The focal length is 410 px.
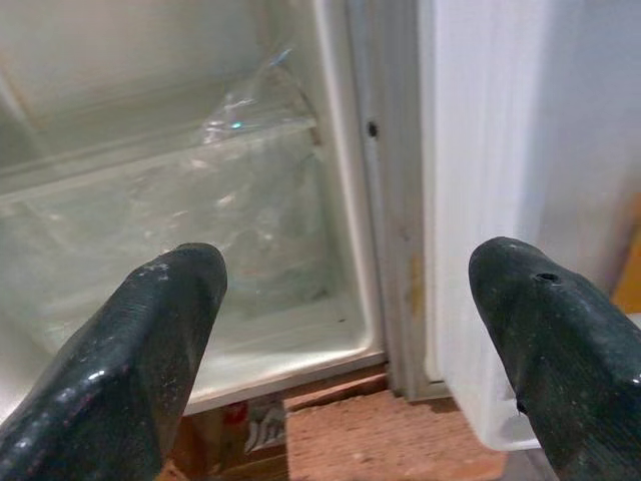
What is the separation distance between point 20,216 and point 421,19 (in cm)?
38.2

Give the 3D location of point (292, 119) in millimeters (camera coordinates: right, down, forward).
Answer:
(-27, -107, 360)

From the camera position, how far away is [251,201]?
1.339ft

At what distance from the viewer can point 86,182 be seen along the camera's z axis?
1.196 ft

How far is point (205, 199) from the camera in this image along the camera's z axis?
0.397 meters

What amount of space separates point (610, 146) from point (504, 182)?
113mm

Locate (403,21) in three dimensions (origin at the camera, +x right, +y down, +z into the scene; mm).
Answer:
(41, -112, 207)

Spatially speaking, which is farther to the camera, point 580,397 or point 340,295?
point 340,295

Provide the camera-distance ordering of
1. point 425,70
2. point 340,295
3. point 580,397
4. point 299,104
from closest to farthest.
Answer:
point 580,397 → point 425,70 → point 299,104 → point 340,295

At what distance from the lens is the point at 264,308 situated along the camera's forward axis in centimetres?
49.6

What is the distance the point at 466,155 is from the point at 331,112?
0.112 m

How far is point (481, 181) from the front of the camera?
19.1 centimetres

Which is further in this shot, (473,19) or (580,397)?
(473,19)

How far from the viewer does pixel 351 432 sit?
41.7 centimetres

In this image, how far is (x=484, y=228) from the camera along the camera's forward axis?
7.99 inches

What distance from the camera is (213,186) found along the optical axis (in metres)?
0.391

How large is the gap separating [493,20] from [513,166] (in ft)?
0.188

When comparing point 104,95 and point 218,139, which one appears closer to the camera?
point 218,139

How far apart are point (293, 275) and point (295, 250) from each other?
0.038 metres

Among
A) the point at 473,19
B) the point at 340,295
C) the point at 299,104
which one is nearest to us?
the point at 473,19

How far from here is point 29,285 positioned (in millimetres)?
418

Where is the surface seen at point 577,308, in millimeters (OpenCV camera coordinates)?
(42, 11, 66)

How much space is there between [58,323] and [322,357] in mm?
298
